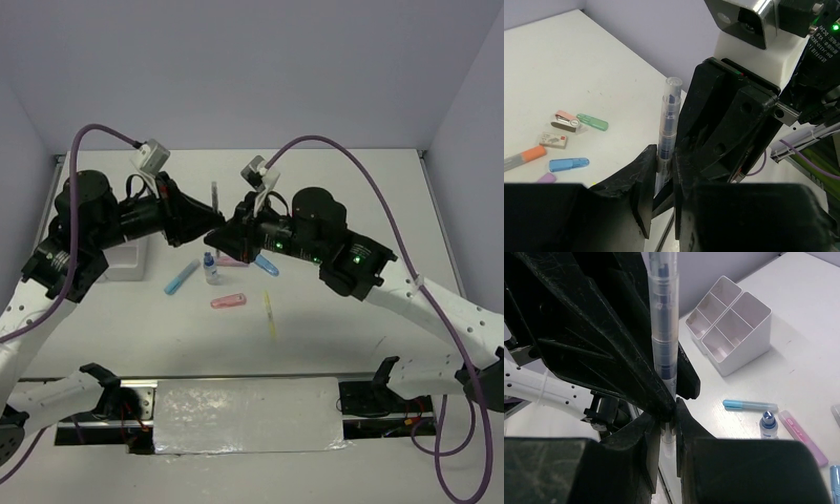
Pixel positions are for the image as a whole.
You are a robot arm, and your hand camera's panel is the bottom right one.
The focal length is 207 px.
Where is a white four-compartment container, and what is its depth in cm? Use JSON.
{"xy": [745, 352], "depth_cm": 48.6}
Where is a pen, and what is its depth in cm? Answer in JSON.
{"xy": [661, 321], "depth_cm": 7.8}
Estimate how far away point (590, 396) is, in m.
0.446
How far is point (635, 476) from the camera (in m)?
0.062
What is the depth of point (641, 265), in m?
0.101
